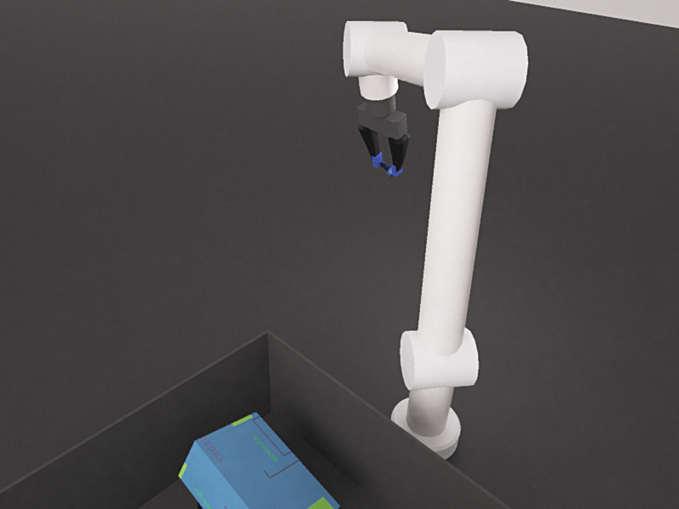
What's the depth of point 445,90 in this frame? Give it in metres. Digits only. 0.556
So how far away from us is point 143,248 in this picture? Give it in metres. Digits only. 1.251
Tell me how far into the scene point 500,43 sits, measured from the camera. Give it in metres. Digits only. 0.554
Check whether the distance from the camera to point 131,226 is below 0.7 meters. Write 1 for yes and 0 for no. 0
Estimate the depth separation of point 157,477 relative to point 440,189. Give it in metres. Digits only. 0.098
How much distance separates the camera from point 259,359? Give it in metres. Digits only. 0.786
